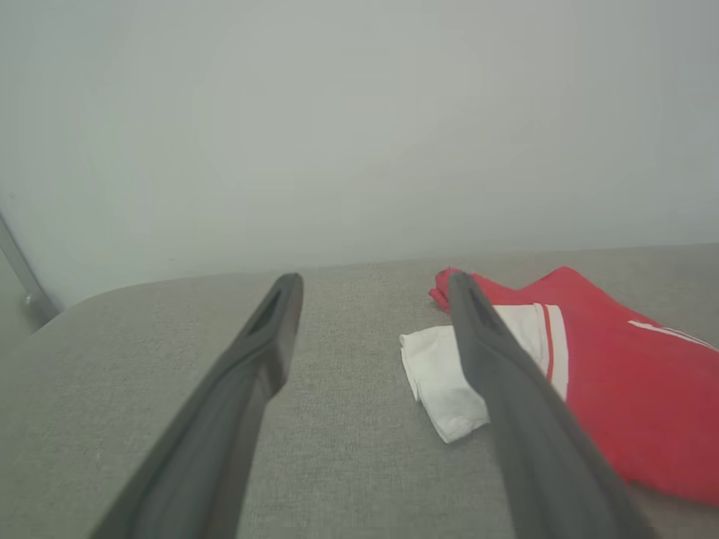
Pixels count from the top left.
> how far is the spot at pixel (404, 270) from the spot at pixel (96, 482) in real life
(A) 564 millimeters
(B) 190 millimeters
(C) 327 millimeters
C
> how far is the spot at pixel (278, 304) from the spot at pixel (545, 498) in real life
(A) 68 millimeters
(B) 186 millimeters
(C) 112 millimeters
A
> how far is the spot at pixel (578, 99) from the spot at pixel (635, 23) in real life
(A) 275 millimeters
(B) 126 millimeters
B
